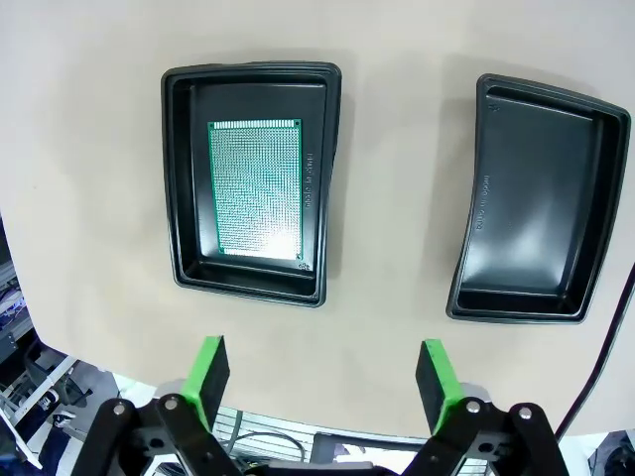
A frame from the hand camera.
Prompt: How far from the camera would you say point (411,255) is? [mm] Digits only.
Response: 291

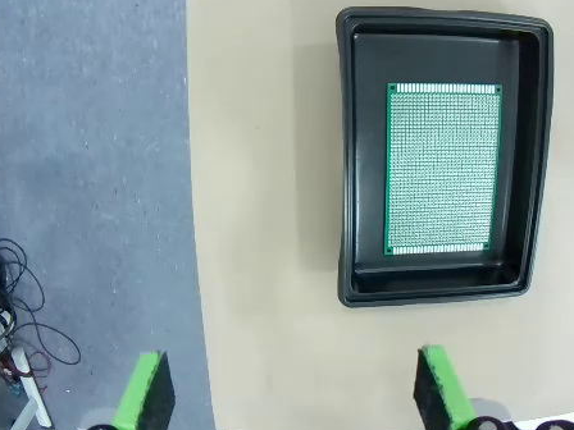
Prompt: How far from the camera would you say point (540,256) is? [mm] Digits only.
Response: 321

